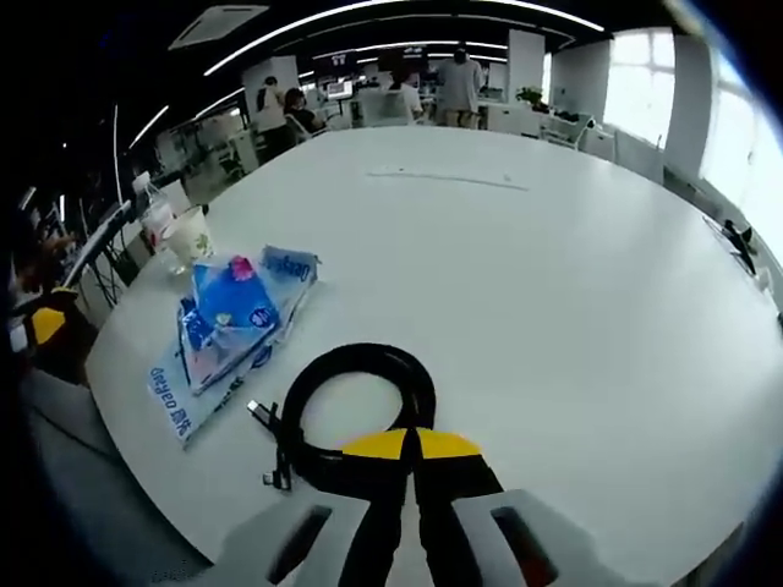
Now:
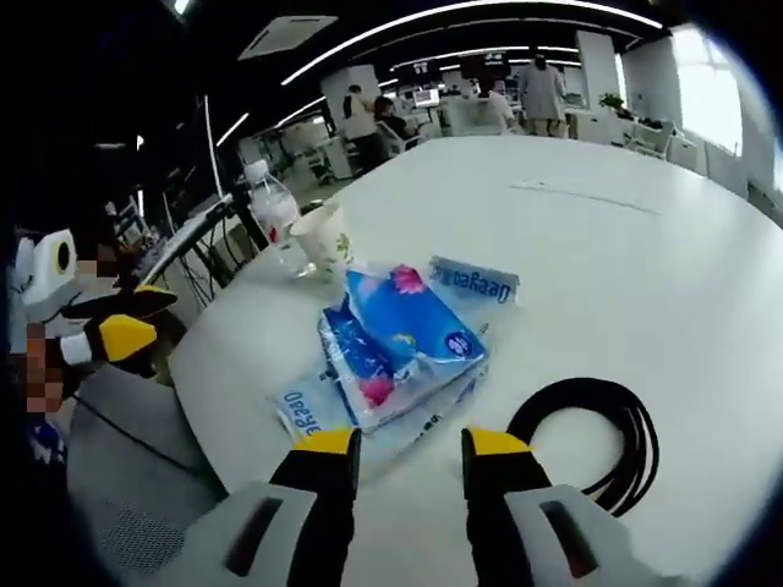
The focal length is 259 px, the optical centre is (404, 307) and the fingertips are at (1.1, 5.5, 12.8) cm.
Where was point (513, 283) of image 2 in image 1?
[312, 262]
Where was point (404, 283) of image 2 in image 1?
[238, 271]
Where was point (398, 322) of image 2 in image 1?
[223, 303]
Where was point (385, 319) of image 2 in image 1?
[216, 302]
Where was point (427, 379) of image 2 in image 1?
[233, 348]
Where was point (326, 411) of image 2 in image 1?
[176, 381]
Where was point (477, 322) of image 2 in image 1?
[281, 298]
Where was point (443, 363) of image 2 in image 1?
[238, 332]
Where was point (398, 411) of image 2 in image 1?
[214, 375]
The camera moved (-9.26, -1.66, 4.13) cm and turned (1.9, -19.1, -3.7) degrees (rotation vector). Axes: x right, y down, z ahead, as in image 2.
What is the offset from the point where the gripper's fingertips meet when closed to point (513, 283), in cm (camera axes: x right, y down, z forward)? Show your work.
In image 1: (312, 262)
Lens distortion: too large to triangulate
Estimated depth ~ 19.7 cm
Right of the camera ~ 8.8 cm
Down from the camera ~ -2.0 cm
From the fingertips = (right, down, depth) - fingertips = (8.8, -2.0, 19.7) - (1.1, 5.5, 12.8) = (7.7, -7.5, 6.9) cm
Between the fingers? no
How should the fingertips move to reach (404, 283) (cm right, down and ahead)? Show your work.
In image 1: (238, 271)
Lens distortion: too large to triangulate
Estimated depth ~ 24.4 cm
Right of the camera = (x - centre x) * depth / focal length = (404 - 404) * 24.4 / 259 = 0.0 cm
Down from the camera = (y - centre y) * depth / focal length = (283 - 307) * 24.4 / 259 = -2.3 cm
From the fingertips = (right, down, depth) - fingertips = (0.0, -2.3, 24.4) - (1.1, 5.5, 12.8) = (-1.1, -7.8, 11.6) cm
Between the fingers? no
